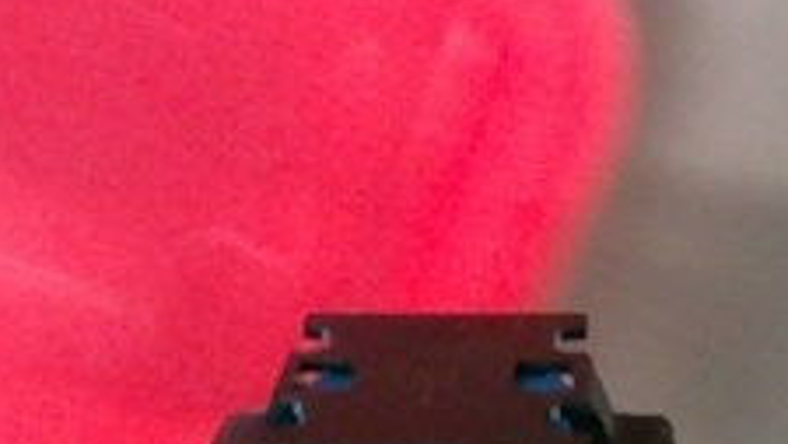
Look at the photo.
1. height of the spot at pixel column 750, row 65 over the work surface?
roughly 0.0 cm
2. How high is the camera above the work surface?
roughly 22.2 cm
